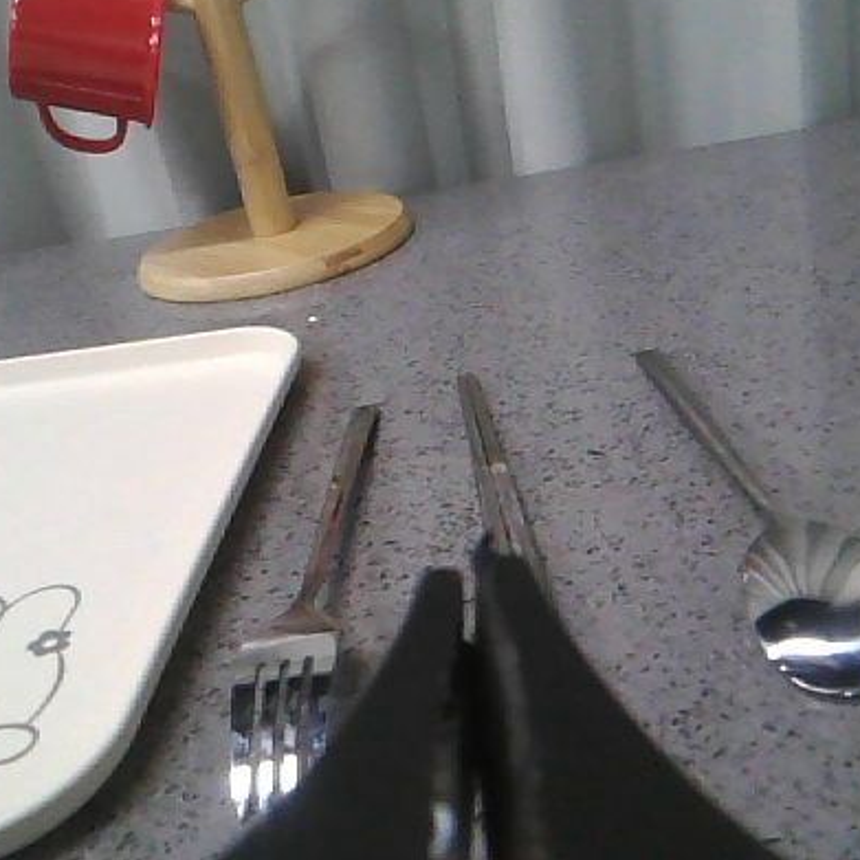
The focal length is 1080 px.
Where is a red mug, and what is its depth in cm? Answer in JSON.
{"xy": [84, 29], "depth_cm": 49.9}
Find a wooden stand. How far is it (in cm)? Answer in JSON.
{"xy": [291, 240], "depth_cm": 56.9}
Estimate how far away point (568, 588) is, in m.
0.276
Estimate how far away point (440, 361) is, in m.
0.421
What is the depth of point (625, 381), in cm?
37.7
